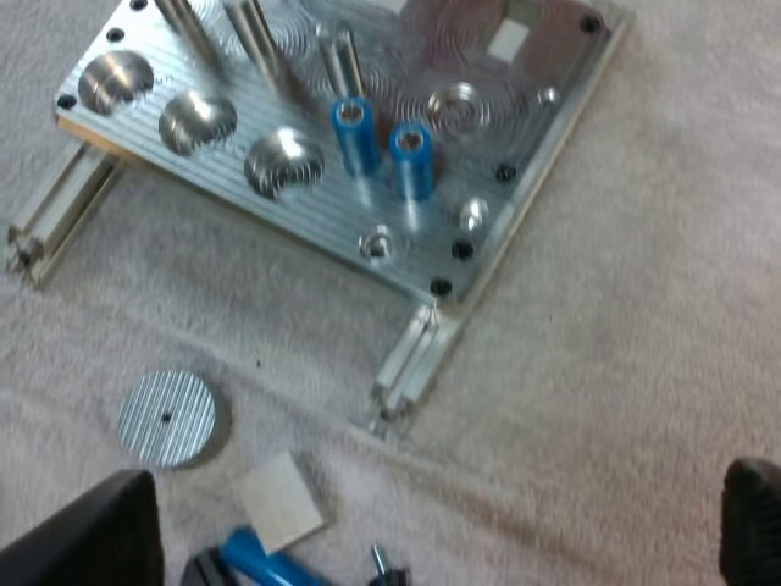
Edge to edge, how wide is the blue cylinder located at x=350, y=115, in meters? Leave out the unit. 0.017
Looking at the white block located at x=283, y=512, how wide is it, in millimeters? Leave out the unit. 30
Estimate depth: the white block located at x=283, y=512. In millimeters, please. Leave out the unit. 350
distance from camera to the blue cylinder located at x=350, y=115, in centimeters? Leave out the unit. 33.6
